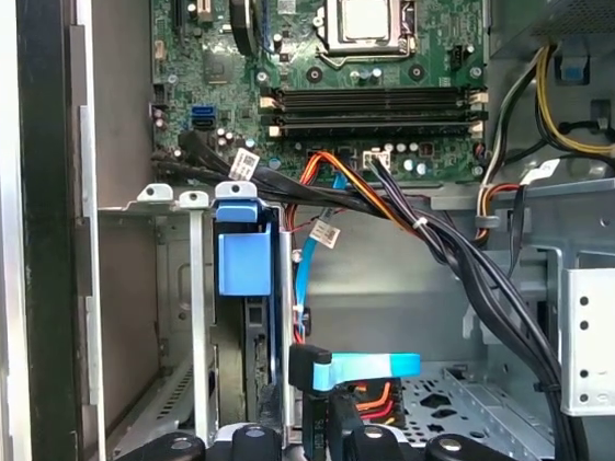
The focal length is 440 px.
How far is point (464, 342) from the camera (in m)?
0.340
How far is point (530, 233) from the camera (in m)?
0.261
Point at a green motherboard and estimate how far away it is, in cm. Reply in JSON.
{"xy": [434, 58], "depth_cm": 31.8}
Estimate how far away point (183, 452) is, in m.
0.100
